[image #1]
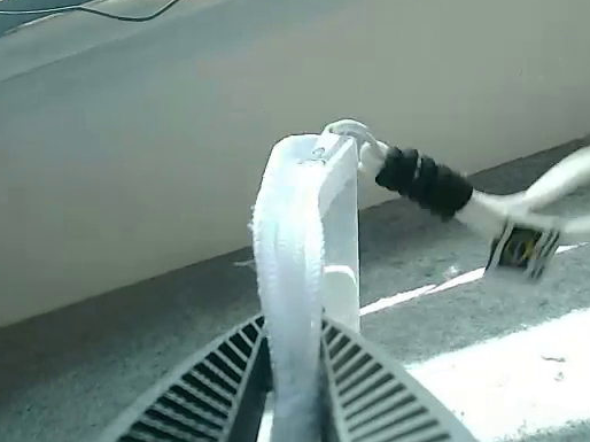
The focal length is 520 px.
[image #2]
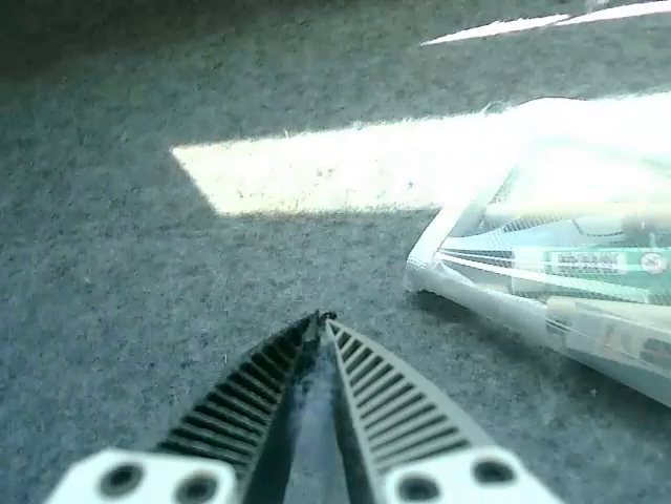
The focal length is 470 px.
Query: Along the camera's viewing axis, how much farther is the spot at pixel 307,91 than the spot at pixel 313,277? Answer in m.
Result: 0.069
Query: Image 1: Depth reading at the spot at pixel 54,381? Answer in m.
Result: 0.466
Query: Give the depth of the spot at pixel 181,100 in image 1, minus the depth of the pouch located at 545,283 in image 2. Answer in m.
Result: 0.287
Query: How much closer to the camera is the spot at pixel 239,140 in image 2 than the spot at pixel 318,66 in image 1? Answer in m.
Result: 0.188
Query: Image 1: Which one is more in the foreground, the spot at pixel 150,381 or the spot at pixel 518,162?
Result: spot at pixel 150,381
